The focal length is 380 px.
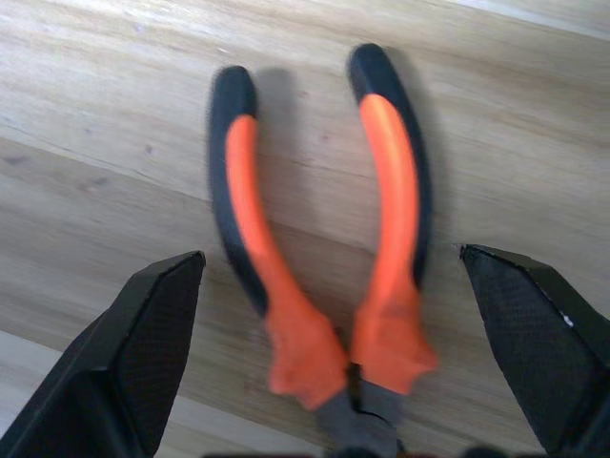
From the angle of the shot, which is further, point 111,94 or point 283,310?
point 111,94

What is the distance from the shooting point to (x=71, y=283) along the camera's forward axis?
117mm

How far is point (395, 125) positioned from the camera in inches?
3.71

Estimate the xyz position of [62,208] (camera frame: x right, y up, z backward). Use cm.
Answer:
(-7.5, 0.7, -11.7)

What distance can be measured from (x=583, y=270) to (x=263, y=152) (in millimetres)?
97

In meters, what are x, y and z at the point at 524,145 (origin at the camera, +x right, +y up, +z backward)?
(0.063, 0.024, -0.105)

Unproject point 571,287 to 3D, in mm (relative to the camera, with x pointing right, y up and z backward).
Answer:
(53, -11, -73)

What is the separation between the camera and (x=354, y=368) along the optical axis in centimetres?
9.9

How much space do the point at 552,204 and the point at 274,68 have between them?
0.293ft

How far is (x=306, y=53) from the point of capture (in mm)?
110

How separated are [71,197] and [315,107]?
0.081m

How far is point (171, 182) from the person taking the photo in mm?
114

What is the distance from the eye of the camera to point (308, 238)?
110 millimetres

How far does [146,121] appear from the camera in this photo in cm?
11.5

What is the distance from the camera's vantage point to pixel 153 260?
0.374 ft

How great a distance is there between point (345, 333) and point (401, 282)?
0.025 meters

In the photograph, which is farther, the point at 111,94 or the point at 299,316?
the point at 111,94

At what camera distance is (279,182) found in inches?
4.37
